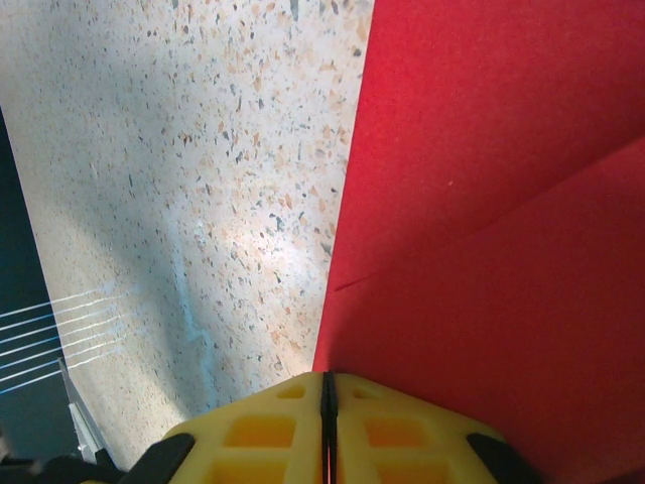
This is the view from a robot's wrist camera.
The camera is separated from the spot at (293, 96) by 8.5 centimetres.
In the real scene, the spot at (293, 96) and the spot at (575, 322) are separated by 6.7 centimetres, point to point.
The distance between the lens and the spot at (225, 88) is 10.3 centimetres.
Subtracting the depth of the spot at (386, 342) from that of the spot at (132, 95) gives 7.2 centimetres.
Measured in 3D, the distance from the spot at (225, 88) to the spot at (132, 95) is 6.9 centimetres.
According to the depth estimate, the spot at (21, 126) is 36.2 centimetres from the camera.
